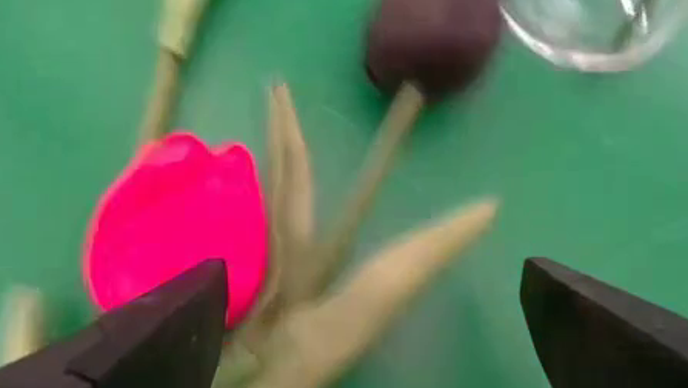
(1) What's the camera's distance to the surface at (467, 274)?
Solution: The surface at (467, 274) sits about 13.4cm away.
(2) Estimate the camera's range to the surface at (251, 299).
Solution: Estimated at 11.3cm.
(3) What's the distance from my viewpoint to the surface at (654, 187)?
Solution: It's about 14.6cm away.
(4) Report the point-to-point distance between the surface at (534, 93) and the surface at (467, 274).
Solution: approx 6.1cm
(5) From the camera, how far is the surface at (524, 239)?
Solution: Approximately 13.8cm.
